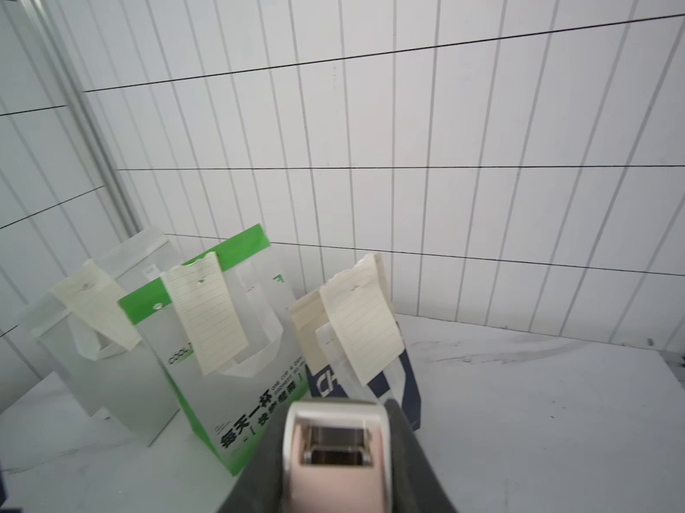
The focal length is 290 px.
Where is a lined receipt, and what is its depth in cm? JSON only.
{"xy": [194, 283], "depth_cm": 37.3}
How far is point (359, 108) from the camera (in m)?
0.480
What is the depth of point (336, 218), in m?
0.590
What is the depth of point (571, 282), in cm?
50.3
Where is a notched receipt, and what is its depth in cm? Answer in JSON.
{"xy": [90, 292], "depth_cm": 43.0}
